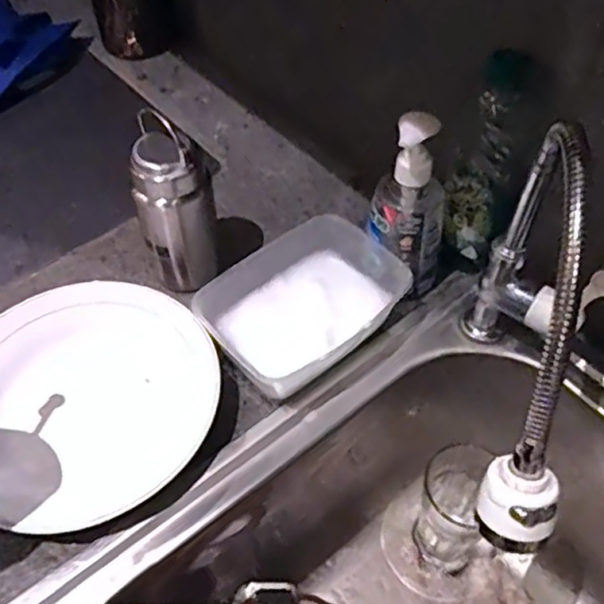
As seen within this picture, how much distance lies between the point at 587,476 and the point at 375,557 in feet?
0.816

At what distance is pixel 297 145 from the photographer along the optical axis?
2.545 ft

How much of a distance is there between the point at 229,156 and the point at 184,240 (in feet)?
0.678

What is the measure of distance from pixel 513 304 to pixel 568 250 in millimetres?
190

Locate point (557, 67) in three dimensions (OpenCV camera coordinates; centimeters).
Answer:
(19.5, -17.9, 48.5)

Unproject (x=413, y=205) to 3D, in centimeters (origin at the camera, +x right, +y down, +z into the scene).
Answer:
(9.8, -8.5, 55.9)

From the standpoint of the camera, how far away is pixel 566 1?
1.544 feet

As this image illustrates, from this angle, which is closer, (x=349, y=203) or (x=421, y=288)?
(x=421, y=288)

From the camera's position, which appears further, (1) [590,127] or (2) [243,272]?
(2) [243,272]

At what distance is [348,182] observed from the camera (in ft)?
2.428

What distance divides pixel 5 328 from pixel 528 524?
448 mm

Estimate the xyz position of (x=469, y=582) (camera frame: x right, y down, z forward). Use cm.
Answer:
(18.6, 31.2, 70.6)

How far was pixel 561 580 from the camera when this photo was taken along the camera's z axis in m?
0.697

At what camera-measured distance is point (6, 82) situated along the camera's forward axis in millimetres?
800

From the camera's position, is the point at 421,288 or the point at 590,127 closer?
the point at 590,127

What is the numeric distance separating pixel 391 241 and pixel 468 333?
0.377 ft

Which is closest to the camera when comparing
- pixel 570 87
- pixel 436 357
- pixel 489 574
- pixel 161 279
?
pixel 570 87

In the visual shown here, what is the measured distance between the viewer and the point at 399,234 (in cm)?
55.9

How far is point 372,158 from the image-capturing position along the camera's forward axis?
0.720m

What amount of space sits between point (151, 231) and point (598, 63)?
0.384 m

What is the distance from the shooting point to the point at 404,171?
1.754 ft

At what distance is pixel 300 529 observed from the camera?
657mm

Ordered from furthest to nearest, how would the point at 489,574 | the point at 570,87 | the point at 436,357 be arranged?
the point at 489,574 → the point at 436,357 → the point at 570,87
